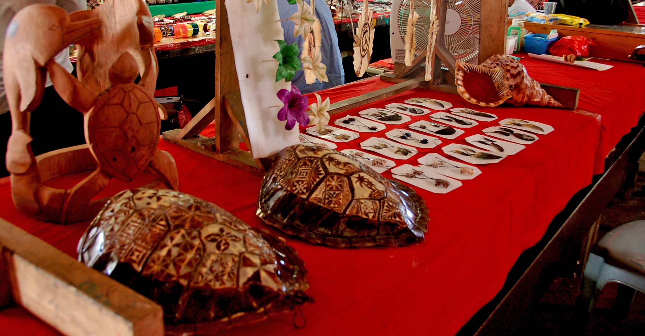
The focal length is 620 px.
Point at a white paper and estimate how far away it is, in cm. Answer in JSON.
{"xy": [574, 64], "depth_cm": 245.1}
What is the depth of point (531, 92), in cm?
185.7
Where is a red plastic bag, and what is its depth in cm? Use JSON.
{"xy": [571, 46], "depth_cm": 256.7}
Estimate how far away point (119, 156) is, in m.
1.131
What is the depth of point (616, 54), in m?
2.581
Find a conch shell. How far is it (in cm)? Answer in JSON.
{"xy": [500, 83], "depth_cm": 187.5}
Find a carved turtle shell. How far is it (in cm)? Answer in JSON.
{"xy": [192, 258], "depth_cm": 95.2}
